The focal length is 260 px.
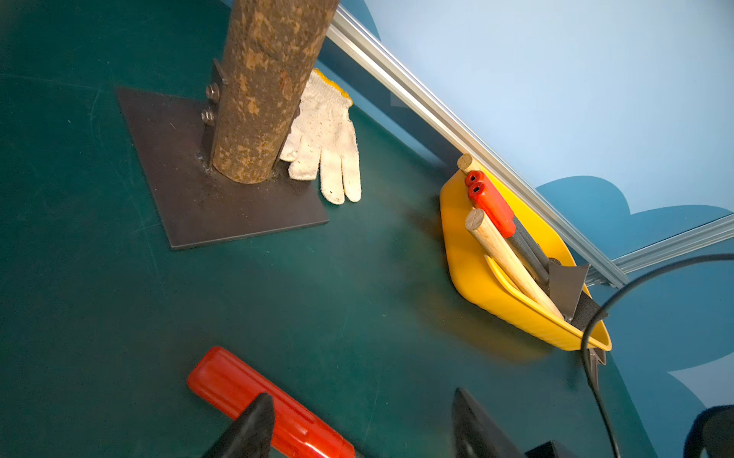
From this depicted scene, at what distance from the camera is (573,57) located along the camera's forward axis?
376 millimetres

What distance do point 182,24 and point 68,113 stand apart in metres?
0.173

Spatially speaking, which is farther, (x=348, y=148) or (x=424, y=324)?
(x=348, y=148)

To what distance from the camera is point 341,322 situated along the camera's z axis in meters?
0.227

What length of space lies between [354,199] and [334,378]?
0.183m

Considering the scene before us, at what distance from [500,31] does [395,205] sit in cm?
27.5

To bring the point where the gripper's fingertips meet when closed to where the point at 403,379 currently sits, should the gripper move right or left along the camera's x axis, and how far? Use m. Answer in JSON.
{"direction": "right", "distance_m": 0.038}

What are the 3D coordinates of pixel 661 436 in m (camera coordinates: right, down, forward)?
(0.641, 0.372, 0.542)

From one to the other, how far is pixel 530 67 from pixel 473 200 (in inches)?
9.53

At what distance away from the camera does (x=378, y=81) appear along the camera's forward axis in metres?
0.404

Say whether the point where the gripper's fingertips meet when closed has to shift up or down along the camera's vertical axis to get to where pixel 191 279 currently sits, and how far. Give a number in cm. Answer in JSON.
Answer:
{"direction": "up", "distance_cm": 3.1}

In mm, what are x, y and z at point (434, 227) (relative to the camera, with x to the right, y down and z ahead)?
(109, -30, 390)

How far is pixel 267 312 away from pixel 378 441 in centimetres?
12.7

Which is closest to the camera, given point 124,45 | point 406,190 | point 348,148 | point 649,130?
point 124,45

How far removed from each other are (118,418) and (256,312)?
8.4 cm

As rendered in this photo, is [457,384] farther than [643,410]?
No

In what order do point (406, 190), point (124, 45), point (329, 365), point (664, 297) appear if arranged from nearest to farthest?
point (329, 365) < point (124, 45) < point (406, 190) < point (664, 297)

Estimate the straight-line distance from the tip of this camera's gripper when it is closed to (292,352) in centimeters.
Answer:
11.2

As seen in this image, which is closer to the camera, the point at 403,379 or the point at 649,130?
the point at 403,379

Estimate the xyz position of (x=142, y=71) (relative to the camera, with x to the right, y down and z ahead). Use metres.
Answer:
(-0.193, -0.147, 0.226)

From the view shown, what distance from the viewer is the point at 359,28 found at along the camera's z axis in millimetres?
336

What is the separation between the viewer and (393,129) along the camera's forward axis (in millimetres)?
465

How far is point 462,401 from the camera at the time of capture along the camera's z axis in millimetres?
83

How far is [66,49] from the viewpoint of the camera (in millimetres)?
198

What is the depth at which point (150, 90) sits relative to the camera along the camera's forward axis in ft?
0.727

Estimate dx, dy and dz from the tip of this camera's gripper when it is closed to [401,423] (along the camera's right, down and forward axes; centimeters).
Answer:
(3.3, 8.8, 12.2)

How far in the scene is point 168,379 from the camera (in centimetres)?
14.7
